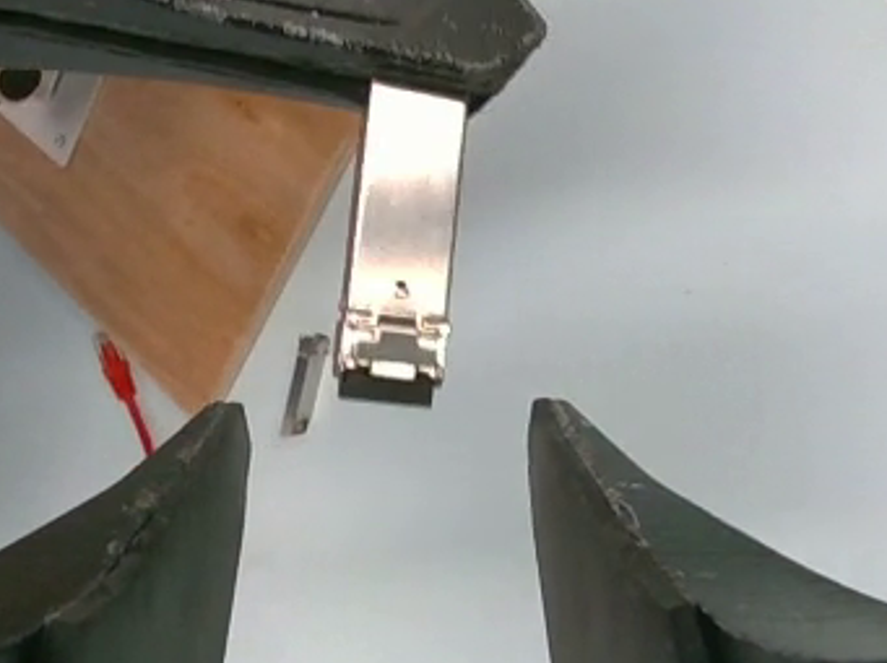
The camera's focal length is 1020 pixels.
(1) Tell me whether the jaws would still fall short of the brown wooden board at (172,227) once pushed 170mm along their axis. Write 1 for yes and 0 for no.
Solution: 1
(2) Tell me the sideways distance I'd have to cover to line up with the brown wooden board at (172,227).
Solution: left 0.123m
